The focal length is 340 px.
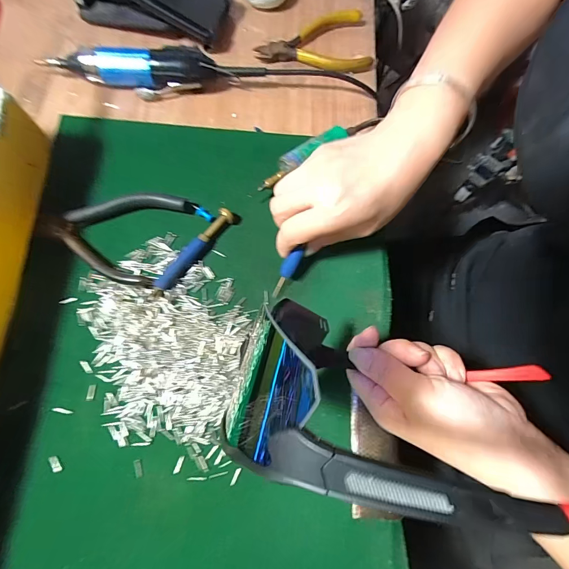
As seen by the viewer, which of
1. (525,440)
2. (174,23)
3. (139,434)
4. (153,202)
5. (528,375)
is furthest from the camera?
(174,23)

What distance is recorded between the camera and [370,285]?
0.945 ft

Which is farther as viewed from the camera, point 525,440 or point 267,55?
point 267,55

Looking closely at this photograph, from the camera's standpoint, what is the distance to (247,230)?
0.305 metres

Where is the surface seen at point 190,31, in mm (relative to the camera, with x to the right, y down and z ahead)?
(-95, -256, 345)

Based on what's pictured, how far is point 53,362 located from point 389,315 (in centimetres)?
27.0

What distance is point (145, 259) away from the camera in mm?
289

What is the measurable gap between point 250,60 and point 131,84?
125 millimetres

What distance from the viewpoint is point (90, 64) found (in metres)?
0.325

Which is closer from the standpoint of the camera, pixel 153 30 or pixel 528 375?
pixel 528 375

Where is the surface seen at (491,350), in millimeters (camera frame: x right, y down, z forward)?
(188, 60, 310)

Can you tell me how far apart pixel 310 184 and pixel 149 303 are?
0.158 meters

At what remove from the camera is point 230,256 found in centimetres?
29.4

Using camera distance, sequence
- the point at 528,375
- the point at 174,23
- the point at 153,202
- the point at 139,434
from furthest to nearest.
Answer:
the point at 174,23 → the point at 153,202 → the point at 139,434 → the point at 528,375

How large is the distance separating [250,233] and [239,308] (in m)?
0.070

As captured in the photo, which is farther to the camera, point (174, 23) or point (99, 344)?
point (174, 23)

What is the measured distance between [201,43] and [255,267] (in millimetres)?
257

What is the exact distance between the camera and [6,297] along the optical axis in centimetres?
25.4

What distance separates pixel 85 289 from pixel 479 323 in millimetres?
366

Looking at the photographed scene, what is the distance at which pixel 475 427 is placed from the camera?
18.4 centimetres

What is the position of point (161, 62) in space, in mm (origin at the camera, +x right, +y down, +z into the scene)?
(-117, -210, 324)

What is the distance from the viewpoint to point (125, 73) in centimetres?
32.6

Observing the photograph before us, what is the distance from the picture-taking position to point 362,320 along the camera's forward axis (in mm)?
281
